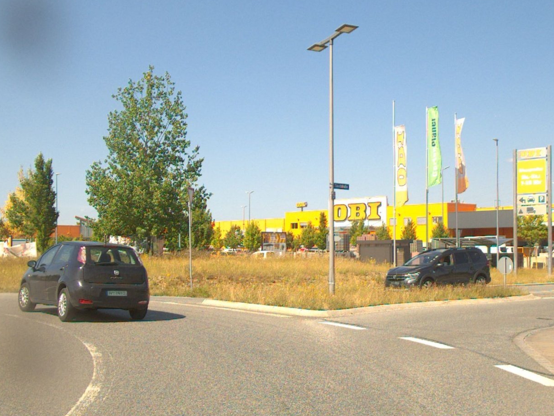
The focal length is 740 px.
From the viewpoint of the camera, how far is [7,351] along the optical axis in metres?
9.89

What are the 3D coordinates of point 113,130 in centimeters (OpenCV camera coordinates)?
(-922, -418, 4203)

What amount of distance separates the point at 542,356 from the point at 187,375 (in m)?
4.88

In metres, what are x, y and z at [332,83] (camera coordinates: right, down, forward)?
(1.53, -3.26, 20.40)

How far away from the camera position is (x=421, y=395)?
7285 mm

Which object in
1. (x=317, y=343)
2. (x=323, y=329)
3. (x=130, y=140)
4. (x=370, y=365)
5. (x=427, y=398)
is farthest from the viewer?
(x=130, y=140)

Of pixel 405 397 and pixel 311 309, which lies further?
pixel 311 309

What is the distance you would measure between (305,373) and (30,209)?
160ft

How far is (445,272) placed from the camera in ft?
86.2

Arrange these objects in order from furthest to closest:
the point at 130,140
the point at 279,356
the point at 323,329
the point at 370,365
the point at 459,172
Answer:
the point at 459,172 → the point at 130,140 → the point at 323,329 → the point at 279,356 → the point at 370,365

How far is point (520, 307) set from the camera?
20.4m

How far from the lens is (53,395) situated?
7061 millimetres

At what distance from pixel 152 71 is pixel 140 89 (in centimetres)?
123

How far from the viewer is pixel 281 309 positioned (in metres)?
17.3

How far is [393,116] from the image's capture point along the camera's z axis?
4204 cm

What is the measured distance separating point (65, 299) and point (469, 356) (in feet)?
26.0

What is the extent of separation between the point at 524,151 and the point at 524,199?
268 centimetres

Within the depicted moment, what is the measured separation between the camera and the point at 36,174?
52.9 m

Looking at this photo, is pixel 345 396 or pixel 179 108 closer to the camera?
pixel 345 396

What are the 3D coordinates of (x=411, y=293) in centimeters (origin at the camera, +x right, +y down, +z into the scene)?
(386, 234, 2101)

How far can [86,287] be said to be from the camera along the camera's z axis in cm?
1361

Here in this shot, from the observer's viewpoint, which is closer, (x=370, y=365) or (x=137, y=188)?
(x=370, y=365)

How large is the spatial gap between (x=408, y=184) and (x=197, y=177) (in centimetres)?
1174
